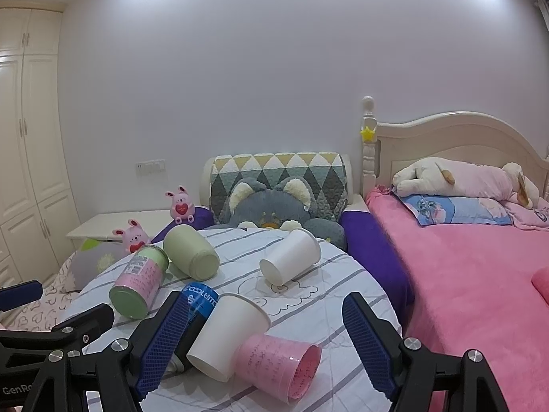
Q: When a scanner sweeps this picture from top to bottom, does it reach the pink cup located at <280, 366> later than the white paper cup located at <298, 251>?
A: Yes
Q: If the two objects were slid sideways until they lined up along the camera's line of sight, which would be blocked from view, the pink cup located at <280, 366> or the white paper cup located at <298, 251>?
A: The white paper cup
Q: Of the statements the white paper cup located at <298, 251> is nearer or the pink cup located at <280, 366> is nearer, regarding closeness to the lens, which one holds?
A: The pink cup is nearer
